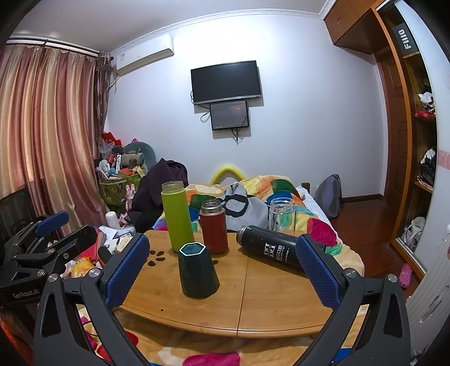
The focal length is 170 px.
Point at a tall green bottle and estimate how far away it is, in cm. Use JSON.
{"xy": [177, 216], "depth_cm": 40.8}
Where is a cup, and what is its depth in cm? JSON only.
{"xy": [281, 211], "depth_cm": 38.6}
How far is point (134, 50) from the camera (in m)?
1.539
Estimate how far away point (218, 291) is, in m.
0.285
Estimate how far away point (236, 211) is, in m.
0.718
